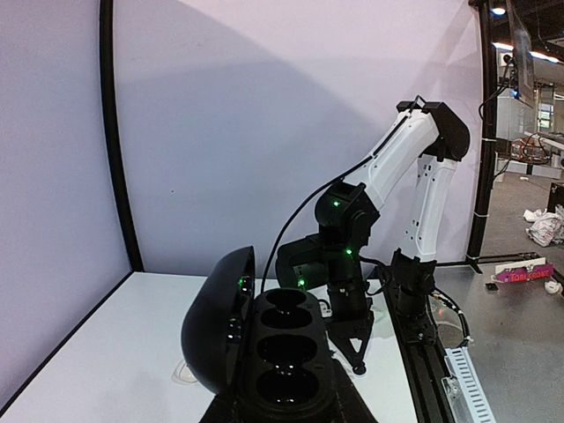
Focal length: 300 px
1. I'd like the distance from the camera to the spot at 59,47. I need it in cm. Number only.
51.8
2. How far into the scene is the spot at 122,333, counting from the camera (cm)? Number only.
57.1
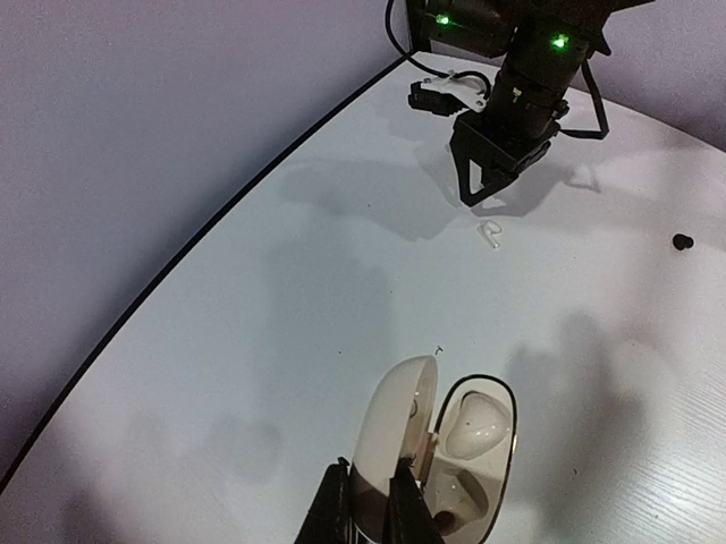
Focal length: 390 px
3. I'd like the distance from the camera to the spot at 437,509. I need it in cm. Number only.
9.4
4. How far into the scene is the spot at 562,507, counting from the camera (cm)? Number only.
24.3
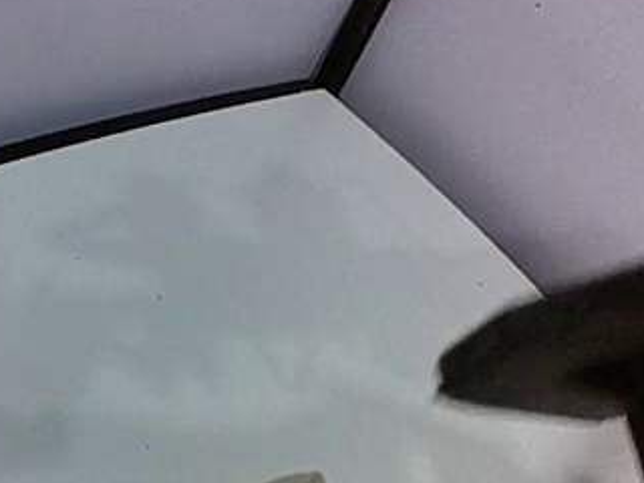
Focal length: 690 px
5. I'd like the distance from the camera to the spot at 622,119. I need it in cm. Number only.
68.3
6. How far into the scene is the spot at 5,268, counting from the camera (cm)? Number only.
44.6
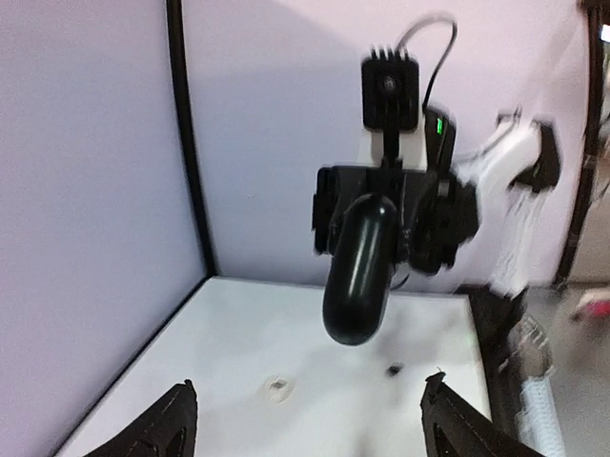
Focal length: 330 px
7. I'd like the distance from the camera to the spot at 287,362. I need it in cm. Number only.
61.5
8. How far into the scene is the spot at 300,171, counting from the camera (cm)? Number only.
78.4
